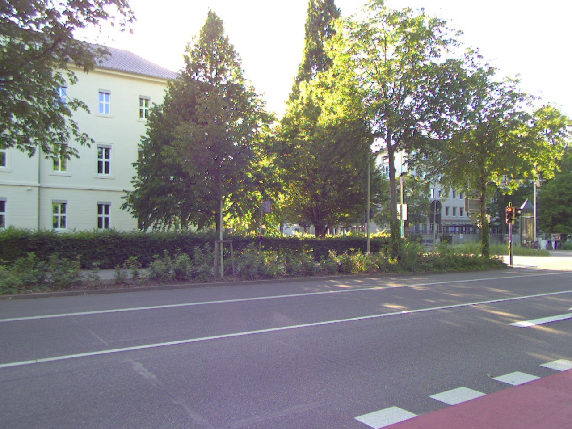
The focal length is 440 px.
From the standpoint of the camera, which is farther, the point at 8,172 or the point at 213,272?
the point at 8,172

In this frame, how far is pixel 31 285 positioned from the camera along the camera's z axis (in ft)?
35.8

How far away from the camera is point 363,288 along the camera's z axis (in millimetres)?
12006

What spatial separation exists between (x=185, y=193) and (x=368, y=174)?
12.1 m

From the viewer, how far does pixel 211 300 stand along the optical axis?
371 inches

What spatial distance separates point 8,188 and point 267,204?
17.3m

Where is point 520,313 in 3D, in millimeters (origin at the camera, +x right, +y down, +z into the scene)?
(4262, 1740, 8405)

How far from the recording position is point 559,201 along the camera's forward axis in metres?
56.6

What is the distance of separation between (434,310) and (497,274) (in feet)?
31.9

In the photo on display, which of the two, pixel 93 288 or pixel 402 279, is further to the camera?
pixel 402 279

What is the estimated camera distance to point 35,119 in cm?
1020

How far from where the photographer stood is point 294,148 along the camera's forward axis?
25097mm

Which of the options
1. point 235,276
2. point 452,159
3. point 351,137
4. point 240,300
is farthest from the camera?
point 452,159

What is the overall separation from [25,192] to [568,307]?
1187 inches

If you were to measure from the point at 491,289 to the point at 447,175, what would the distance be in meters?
14.8

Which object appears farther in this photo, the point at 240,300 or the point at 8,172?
the point at 8,172

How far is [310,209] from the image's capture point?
29.9 metres

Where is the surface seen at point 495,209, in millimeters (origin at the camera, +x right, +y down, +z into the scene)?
(35656, -702, 78964)

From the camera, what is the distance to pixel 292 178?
27611 mm

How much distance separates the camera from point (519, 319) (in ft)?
25.2

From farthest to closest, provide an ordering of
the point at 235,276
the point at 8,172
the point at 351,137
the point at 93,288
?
the point at 8,172, the point at 351,137, the point at 235,276, the point at 93,288

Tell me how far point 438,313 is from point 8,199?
28882mm

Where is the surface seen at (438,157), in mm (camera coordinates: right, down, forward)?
(7712, -2786, 23293)
